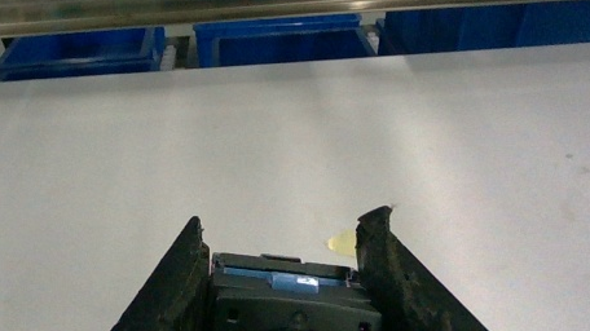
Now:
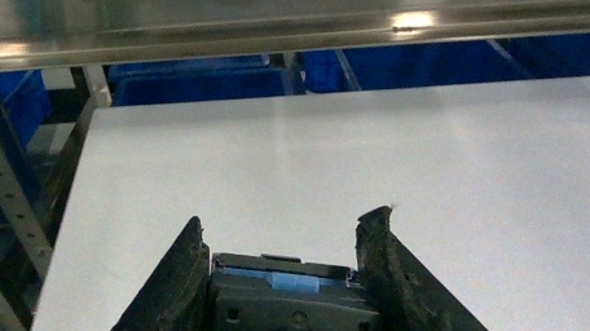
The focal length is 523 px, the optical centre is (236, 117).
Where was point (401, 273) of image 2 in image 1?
on the gripper
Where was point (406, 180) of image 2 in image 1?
[103, 202]
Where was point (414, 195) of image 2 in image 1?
[101, 218]
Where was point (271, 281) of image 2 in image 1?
on the gripper
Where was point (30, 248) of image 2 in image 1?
out of view
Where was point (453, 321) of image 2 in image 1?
on the gripper
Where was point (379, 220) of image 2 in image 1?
on the gripper
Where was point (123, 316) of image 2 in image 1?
on the gripper
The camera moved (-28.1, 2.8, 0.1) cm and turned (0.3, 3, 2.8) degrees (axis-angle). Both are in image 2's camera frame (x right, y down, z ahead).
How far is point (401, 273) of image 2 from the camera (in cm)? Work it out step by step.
Same point in image 1: it moves with the camera, so can't triangulate
Depth ≈ 7.8 cm
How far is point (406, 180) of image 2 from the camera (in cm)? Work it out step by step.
Same point in image 1: (103, 202)
Lens distortion: small
Without the rotation = (103, 202) rotated by (-0.3, -3, -2.8) degrees = (78, 213)
Disparity in x = 78 - 406 = -328 px
Pixels from centre = 78 - 236 = -158 px
Depth = (focal length · move right - pixels from centre · move ahead) / disparity = (523 · (-28.1) - (-158) · 0.1) / (-328) = (-14696.3 - (-15.8)) / (-328) = -14680.5 / (-328) = 44.8 cm
